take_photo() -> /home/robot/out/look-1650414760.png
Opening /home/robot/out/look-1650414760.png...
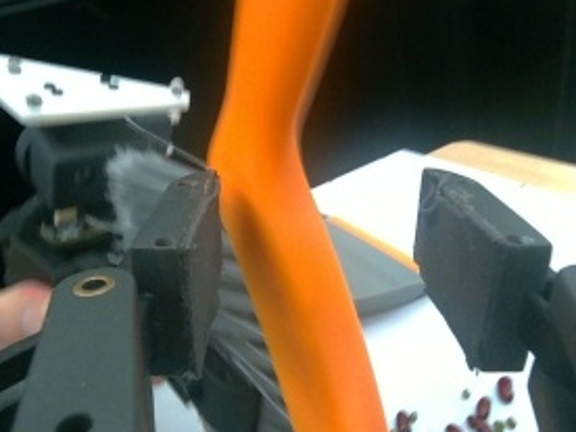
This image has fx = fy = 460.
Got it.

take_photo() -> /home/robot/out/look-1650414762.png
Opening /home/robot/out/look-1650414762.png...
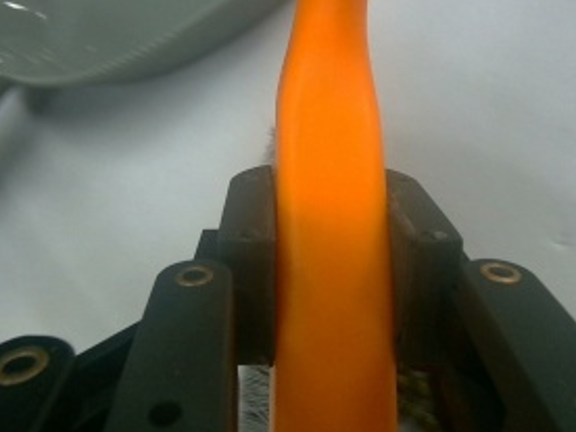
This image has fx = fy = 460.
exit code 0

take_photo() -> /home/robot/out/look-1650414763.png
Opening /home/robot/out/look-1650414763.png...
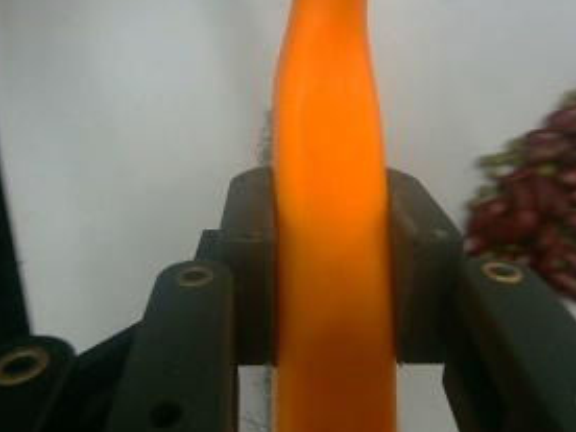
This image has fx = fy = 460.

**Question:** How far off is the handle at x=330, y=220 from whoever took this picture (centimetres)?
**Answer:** ~8.3cm

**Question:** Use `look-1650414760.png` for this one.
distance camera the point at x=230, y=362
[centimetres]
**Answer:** ~13.2cm

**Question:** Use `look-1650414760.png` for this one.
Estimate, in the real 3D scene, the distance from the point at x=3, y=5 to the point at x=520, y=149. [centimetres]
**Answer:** ~139.4cm

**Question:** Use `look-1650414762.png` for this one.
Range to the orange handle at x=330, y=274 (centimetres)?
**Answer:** ~8.1cm

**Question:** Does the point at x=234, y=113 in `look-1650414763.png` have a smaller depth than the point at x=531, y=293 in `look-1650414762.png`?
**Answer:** no

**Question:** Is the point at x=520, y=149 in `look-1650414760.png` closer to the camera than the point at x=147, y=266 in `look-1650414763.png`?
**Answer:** no

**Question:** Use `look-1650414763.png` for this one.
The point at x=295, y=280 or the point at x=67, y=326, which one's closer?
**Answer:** the point at x=295, y=280

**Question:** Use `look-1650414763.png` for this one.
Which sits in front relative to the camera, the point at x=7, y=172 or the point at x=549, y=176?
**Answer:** the point at x=549, y=176

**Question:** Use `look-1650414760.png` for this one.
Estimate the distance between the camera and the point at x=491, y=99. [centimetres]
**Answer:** ~139.4cm

